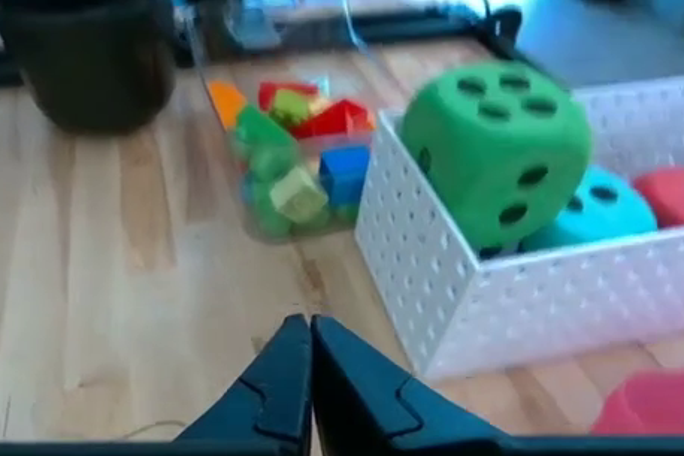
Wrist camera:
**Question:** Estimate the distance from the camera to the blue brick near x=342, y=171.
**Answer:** About 38.1 cm.

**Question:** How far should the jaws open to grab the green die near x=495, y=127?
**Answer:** About 8.4 cm.

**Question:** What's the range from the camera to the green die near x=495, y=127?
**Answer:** About 24.3 cm.

